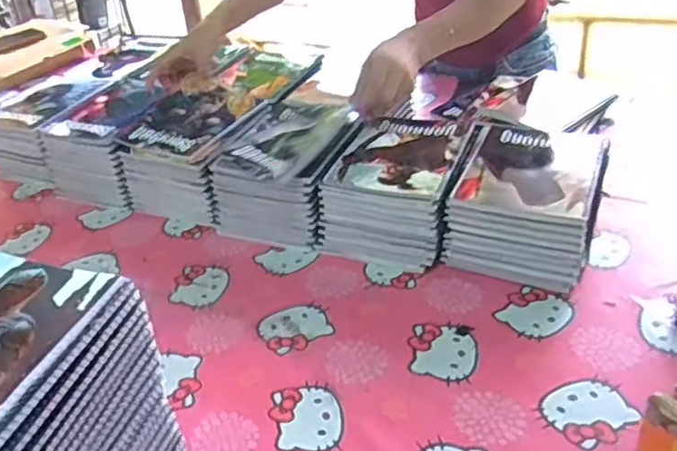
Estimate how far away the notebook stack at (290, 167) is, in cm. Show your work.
Opposite edges: (299, 91), (299, 247)
Physical size: about 23.2 cm
Size in pixels = 247 - 91 = 156 px
Focal length: about 670 px
Distance from the camera = focal length * physical size / size in pixels = 670 * 23.2 / 156 = 99.6 cm
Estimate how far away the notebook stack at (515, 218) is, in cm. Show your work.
Opposite edges: (538, 129), (507, 280)
Physical size: about 19.5 cm
Size in pixels = sqrt((538 - 507)^2 + (280 - 129)^2) = 154 px
Distance from the camera = focal length * physical size / size in pixels = 670 * 19.5 / 154 = 84.8 cm
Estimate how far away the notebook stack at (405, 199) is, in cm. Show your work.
Opposite edges: (319, 248), (474, 128)
Physical size: about 26.7 cm
Size in pixels = sqrt((474 - 319)^2 + (248 - 128)^2) = 196 px
Distance from the camera = focal length * physical size / size in pixels = 670 * 26.7 / 196 = 91.3 cm
